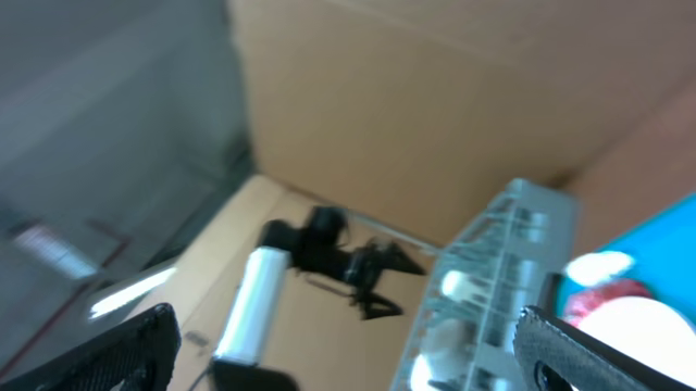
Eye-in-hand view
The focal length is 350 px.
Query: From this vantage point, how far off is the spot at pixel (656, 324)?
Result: 34.5 cm
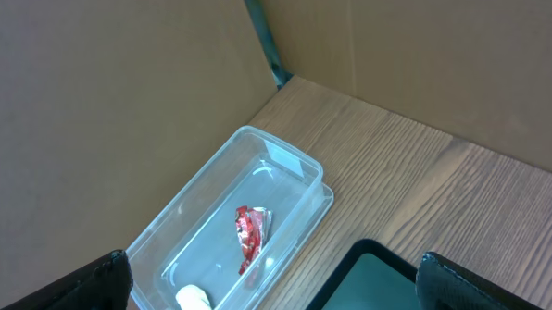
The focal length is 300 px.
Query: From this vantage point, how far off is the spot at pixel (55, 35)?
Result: 36.5 cm
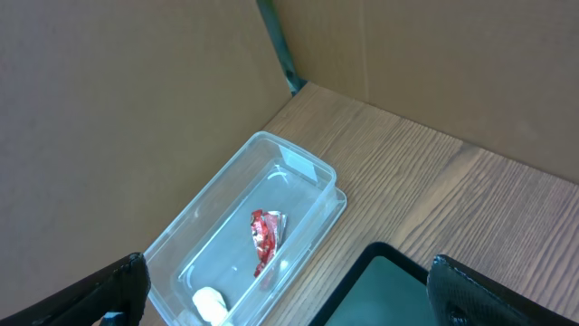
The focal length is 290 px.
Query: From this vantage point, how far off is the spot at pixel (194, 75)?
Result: 51.4 cm
